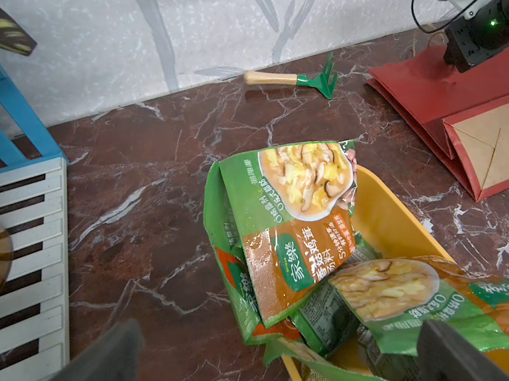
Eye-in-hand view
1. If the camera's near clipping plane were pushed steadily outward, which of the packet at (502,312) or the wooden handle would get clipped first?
the packet
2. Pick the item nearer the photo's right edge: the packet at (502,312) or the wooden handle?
the packet
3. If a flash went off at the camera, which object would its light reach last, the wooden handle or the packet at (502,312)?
the wooden handle
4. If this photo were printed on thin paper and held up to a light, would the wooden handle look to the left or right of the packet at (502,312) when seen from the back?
right
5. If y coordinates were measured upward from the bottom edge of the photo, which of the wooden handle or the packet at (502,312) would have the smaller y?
the packet
